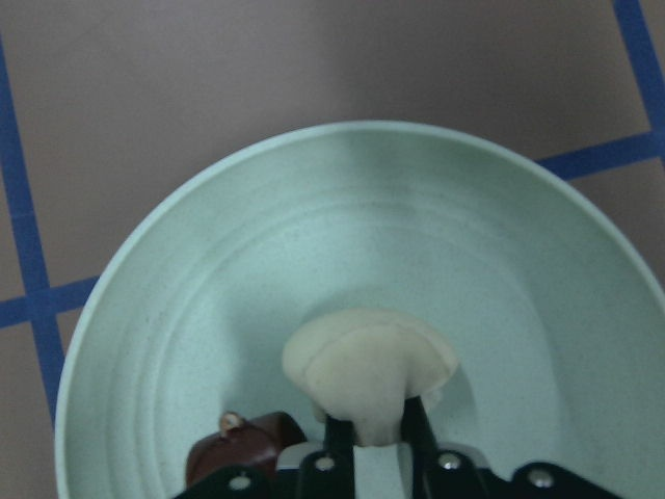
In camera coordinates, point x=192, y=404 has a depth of 6.8 inches.
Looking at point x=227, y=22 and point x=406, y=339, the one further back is point x=227, y=22.
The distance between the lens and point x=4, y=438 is 7.1 inches.
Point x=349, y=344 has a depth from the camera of 5.8 inches.
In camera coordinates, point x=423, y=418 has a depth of 5.5 inches.
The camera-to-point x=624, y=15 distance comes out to 7.1 inches.
